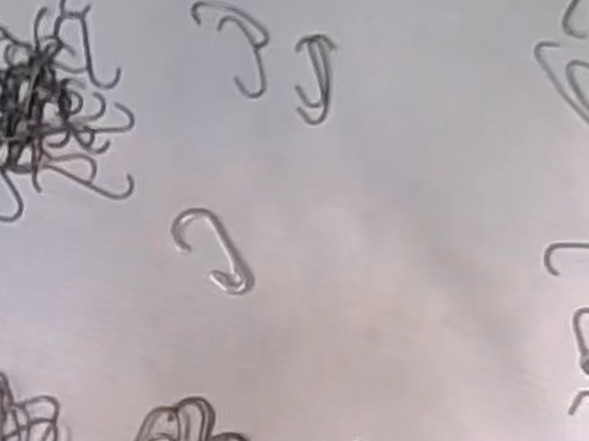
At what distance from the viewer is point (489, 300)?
34.0 centimetres

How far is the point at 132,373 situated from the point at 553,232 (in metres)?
0.165

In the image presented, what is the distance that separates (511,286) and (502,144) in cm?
5.6

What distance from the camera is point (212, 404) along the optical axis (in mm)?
335

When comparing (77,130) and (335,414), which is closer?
(335,414)

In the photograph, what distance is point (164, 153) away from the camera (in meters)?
0.363

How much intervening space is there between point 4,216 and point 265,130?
0.337 ft

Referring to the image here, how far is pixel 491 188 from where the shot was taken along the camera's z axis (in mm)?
353

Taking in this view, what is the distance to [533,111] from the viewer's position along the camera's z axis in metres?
0.363

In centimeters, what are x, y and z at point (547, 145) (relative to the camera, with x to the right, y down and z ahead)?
(9.9, -2.9, 35.9)

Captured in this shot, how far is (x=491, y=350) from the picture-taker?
33.5 cm

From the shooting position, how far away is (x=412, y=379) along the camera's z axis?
334 mm

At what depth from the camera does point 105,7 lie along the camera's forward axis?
1.262ft

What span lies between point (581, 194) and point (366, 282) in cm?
9.1

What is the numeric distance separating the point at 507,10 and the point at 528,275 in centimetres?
11.0

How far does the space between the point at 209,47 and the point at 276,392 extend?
0.138 meters

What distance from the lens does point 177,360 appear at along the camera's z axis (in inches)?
13.36

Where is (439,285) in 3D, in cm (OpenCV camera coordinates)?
(5.3, 2.4, 34.2)

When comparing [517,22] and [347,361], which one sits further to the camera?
[517,22]

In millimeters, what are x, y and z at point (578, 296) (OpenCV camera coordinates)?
(106, 29, 342)
